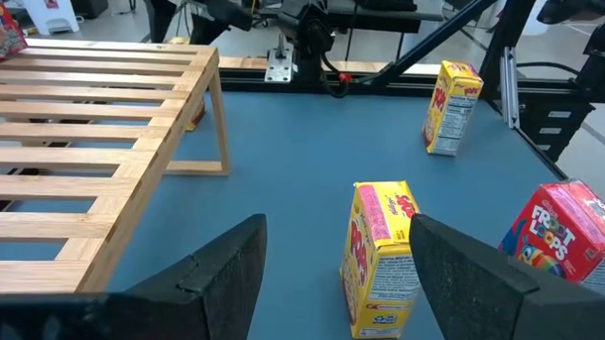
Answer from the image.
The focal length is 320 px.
how far away is the red box at (564, 233) from the camera in this shot
I need it in inches.
9.3 in

How far off is the red box at (564, 233) from the point at (475, 136)? I need it in inches.
13.2 in

From where this photo was taken, how far away is the point at (475, 136)? I need it in inches.
21.2 in

What's the distance to the point at (66, 228) from the camera position? I need it in inches.
5.9 in

I need the actual distance from the point at (66, 228) to the point at (104, 10), not the on-screen one. I need it in inches.
189.9 in

